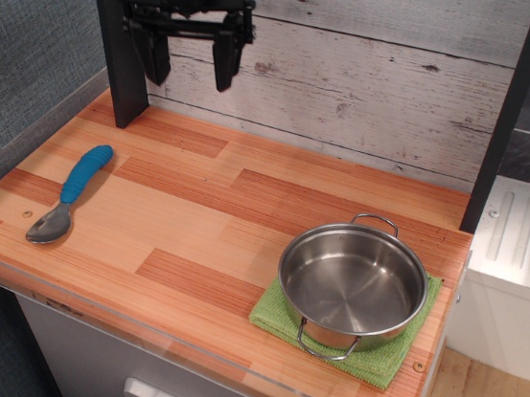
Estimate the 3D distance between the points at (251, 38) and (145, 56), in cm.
8.4
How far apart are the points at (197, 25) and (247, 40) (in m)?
0.039
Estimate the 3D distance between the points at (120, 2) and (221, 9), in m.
0.078
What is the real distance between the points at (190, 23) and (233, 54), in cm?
4.1
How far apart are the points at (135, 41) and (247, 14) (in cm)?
8.8
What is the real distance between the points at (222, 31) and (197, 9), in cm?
2.2
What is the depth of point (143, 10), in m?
0.432
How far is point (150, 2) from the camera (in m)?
0.415
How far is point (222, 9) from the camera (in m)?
0.402
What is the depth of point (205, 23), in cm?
42.5
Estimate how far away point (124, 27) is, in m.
0.439
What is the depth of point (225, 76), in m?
0.434
